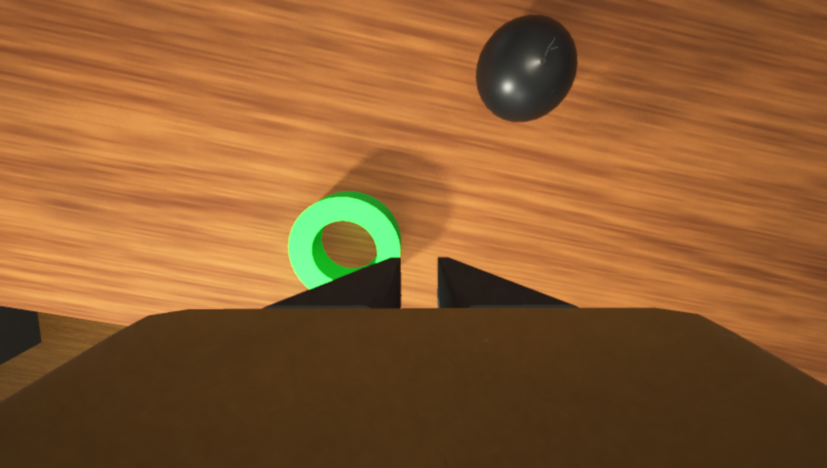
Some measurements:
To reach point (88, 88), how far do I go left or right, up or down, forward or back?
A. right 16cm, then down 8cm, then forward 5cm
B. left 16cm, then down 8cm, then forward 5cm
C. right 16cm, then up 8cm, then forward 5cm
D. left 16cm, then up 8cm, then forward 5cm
D
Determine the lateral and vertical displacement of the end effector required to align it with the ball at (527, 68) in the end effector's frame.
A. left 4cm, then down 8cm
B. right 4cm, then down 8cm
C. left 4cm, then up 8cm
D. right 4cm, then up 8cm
D
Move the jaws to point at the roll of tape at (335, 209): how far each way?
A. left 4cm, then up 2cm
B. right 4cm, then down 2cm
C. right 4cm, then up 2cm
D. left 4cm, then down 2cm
A
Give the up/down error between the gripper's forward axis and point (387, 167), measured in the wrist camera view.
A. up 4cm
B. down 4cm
A
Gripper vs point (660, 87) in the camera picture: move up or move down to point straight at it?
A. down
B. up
B
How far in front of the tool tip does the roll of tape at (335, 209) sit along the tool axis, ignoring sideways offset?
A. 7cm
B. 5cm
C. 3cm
C
